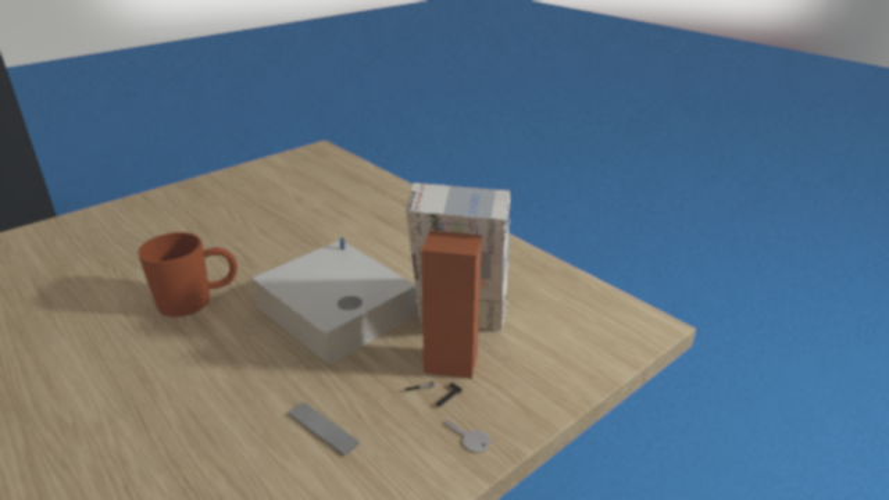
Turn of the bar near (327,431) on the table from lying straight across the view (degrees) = 40°
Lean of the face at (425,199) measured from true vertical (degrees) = 73°
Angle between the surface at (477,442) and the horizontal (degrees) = 1°
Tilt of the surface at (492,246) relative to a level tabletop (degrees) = 73°
